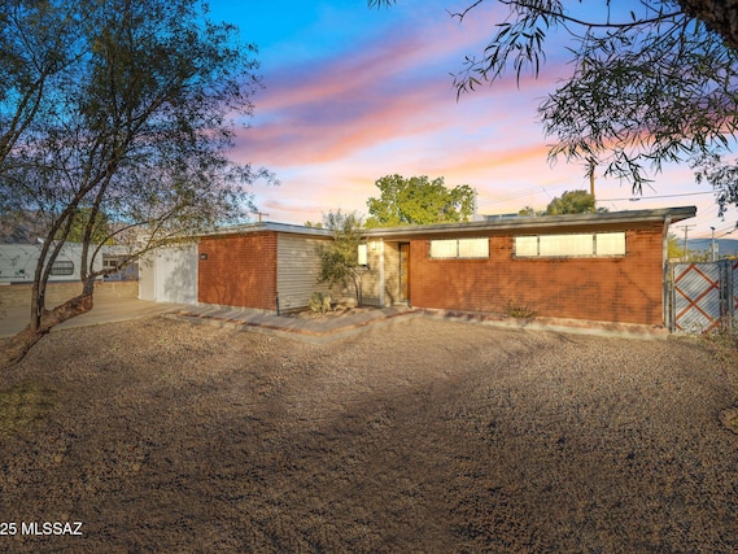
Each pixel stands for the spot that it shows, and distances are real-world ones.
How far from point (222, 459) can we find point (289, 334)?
5852 millimetres

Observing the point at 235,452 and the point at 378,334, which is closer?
the point at 235,452

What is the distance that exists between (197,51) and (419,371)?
6.01m

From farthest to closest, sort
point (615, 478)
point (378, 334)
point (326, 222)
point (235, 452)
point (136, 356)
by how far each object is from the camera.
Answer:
point (326, 222) → point (378, 334) → point (136, 356) → point (235, 452) → point (615, 478)

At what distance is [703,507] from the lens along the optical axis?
9.41ft

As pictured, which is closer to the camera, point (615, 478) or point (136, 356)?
point (615, 478)

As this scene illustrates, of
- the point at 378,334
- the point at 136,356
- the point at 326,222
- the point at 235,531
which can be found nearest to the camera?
the point at 235,531

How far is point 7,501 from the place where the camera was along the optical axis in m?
3.29

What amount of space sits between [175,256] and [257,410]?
13400mm

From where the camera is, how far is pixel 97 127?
4582mm

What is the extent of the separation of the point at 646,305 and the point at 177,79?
11663 millimetres

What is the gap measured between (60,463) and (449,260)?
11352 mm

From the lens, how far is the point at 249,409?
535 centimetres

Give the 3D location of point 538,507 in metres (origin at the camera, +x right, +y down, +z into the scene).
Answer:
(1.39, 1.88, 2.97)

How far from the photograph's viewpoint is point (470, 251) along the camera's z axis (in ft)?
41.8

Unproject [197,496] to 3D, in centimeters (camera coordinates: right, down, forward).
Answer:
(-149, 192, 331)

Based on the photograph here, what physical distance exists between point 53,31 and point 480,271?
11316 millimetres

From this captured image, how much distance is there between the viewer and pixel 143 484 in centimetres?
353

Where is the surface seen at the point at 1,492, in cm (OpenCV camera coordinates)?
(-324, 191, 343)

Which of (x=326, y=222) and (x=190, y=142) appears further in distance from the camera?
(x=326, y=222)

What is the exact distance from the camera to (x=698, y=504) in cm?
292

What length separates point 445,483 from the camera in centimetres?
335

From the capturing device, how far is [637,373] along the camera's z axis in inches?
253
